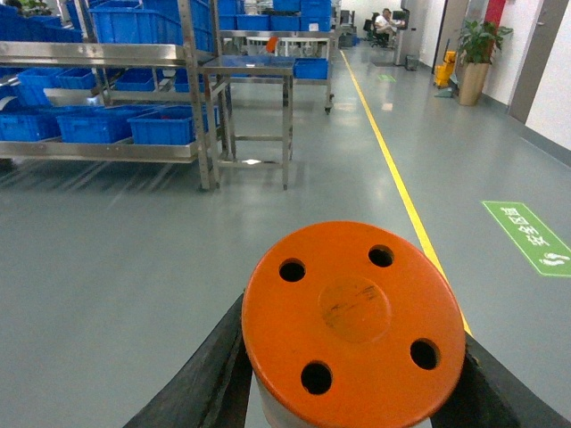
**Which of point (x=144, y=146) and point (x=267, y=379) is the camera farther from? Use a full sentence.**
Between point (x=267, y=379) and point (x=144, y=146), the one that lies farther from the camera is point (x=144, y=146).

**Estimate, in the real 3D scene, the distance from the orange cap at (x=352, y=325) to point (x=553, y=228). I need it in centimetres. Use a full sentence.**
The distance of the orange cap at (x=352, y=325) from point (x=553, y=228) is about 246.8cm.

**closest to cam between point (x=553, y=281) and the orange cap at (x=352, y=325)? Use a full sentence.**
In the comparison between point (x=553, y=281) and the orange cap at (x=352, y=325), the closer to the camera is the orange cap at (x=352, y=325).

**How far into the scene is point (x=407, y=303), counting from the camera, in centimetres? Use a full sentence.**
In this image, the depth of point (x=407, y=303) is roughly 7.0cm.

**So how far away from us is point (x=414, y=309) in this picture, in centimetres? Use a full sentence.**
The photo places point (x=414, y=309) at a depth of 7.0cm.

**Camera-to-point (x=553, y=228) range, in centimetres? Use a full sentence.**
The distance from the camera to point (x=553, y=228) is 204.5cm.

